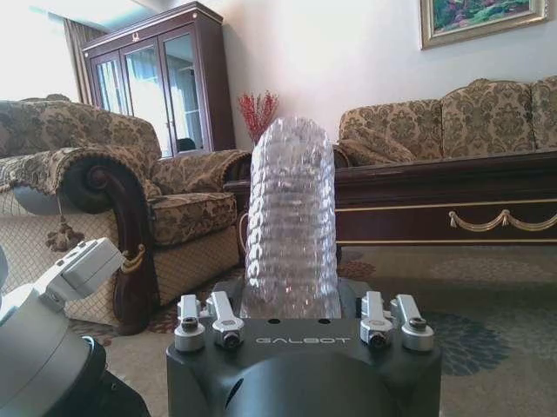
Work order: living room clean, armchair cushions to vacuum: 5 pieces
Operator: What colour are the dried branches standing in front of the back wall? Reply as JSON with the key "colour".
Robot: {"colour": "red"}
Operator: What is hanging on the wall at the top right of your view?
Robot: A framed picture
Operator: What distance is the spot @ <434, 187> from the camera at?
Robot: Somewhere near 0.83 meters.
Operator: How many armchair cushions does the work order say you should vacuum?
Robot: The work order says to vacuum 5 armchair cushions.
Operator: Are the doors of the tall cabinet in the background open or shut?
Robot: The tall cabinet's doors are shut.
